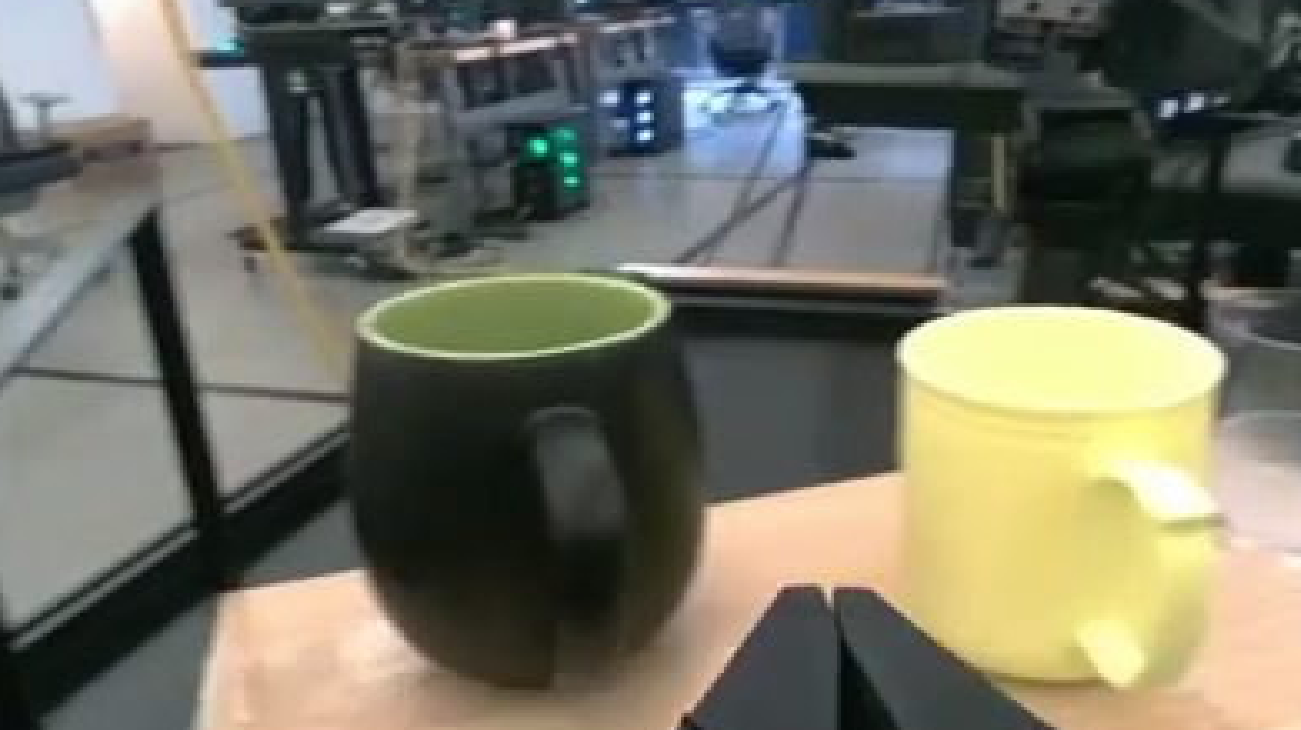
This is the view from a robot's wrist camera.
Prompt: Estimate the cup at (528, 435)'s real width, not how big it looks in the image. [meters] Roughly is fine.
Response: roughly 0.10 meters

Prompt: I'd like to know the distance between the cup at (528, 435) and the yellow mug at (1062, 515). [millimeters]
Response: About 138 millimeters.

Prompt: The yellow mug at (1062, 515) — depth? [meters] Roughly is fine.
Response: Roughly 0.28 meters.

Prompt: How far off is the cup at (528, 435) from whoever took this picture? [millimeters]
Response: About 270 millimeters.

